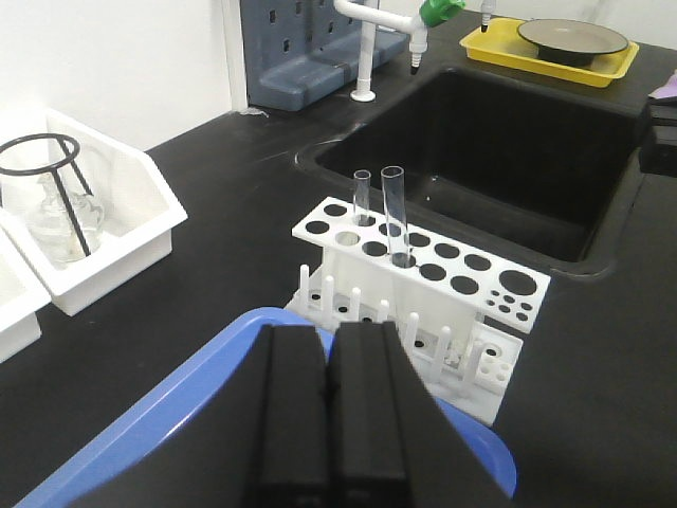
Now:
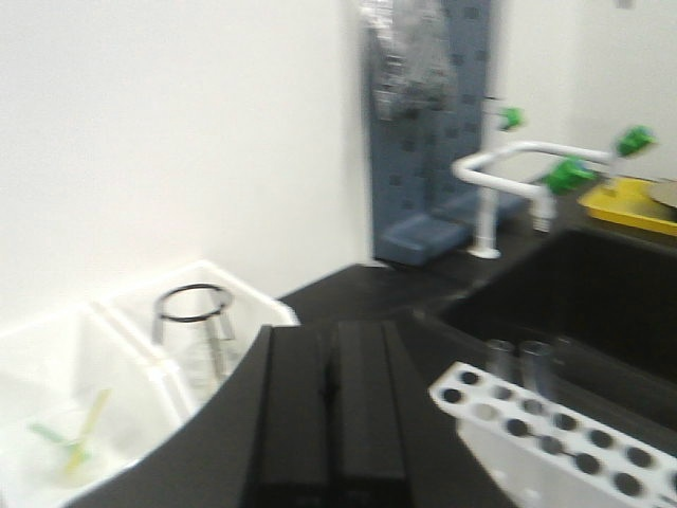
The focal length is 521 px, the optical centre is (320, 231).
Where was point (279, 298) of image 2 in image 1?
[144, 150]
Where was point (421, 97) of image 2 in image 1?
out of view
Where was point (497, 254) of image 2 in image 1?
[374, 96]
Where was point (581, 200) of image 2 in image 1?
[461, 41]
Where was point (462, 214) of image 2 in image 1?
[343, 55]
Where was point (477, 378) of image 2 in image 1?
[341, 209]
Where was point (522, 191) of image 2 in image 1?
[397, 23]
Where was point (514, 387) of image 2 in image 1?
[374, 214]
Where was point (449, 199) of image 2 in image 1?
[330, 40]
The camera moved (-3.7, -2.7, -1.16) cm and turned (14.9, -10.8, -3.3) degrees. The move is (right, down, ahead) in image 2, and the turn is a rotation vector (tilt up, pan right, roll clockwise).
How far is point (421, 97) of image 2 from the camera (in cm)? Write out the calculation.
Match in image 1: out of view, so can't triangulate
Estimated depth ≈ 83.4 cm
